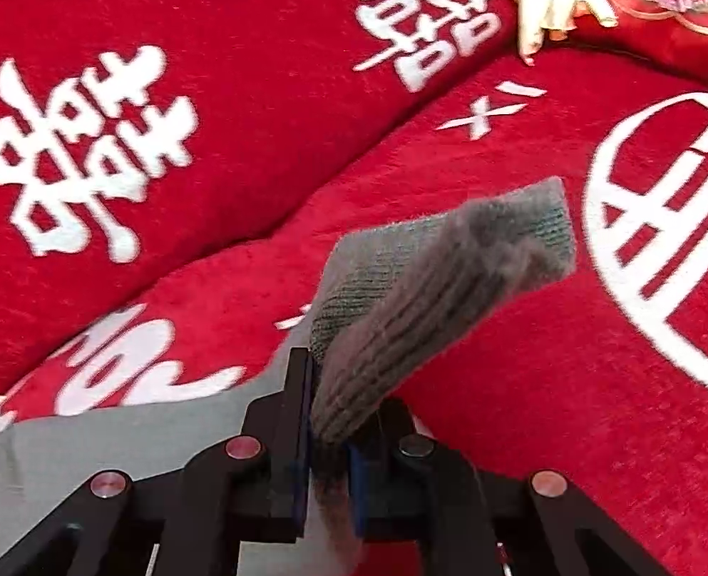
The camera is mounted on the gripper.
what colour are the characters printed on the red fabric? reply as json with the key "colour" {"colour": "white"}
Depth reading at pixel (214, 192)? about 360 mm
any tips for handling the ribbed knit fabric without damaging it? grip it gently by a thick fold and move slowly so the knit doesn't stretch or snag.
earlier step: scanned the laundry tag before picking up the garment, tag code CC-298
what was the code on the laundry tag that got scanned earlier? the laundry tag code was CC-298.
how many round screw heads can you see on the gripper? four screw heads
